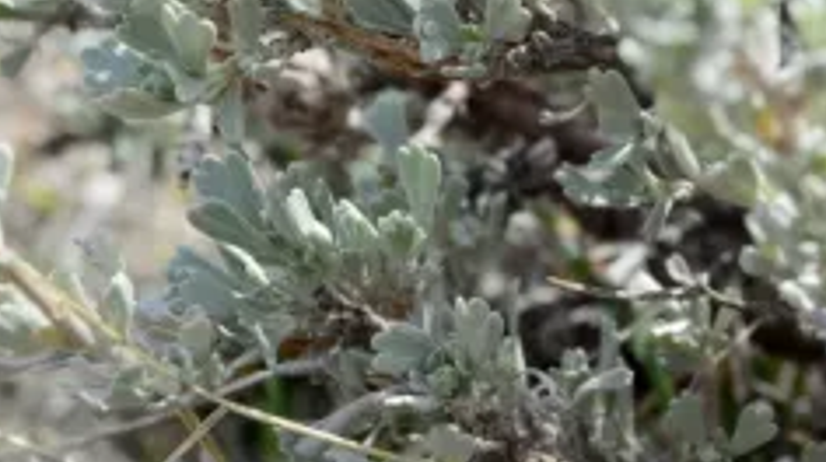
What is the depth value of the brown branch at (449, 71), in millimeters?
601 millimeters.
